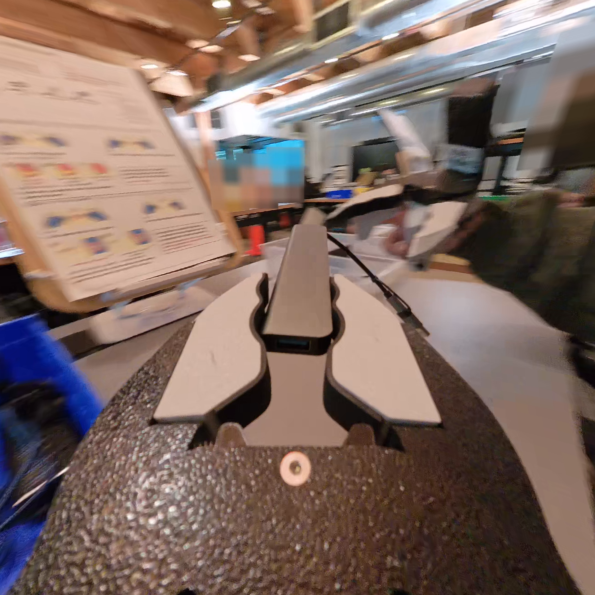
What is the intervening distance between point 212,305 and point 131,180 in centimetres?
47.4

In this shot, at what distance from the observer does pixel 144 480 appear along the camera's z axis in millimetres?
47

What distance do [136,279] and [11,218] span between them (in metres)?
0.157

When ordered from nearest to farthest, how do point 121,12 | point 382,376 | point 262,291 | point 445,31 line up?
point 382,376 → point 262,291 → point 121,12 → point 445,31

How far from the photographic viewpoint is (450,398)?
0.217 feet

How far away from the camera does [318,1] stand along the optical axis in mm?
3682

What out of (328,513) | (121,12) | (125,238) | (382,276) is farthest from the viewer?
(121,12)

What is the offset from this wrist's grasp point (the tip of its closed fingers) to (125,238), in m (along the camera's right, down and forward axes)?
(-0.280, -0.085, 0.264)

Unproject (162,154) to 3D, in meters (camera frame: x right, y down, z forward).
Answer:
(-0.265, -0.281, 0.490)

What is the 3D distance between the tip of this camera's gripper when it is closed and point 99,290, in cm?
35.9

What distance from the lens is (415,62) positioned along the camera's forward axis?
179.87 inches

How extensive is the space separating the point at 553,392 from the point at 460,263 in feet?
1.491

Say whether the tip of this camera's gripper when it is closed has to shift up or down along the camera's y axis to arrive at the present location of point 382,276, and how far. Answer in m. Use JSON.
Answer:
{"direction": "up", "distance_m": 0.033}

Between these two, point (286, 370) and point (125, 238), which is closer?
point (286, 370)

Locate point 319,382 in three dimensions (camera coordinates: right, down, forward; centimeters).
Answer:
(2.8, 11.0, 32.2)

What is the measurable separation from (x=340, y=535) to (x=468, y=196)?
311 mm

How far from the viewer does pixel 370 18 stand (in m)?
2.911

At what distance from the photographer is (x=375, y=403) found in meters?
0.065

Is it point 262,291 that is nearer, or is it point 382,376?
point 382,376

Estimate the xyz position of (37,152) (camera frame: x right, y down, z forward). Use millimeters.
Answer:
(-380, -212, 364)

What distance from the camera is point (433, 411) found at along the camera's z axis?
0.208ft

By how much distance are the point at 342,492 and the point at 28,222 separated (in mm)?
491

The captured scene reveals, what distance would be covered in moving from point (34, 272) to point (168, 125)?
388 mm

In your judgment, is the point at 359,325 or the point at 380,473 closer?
the point at 380,473

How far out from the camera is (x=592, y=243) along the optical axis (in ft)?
0.826

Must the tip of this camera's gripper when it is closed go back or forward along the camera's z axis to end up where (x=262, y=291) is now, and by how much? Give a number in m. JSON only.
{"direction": "back", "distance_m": 0.025}

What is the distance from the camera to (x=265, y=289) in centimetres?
12.2
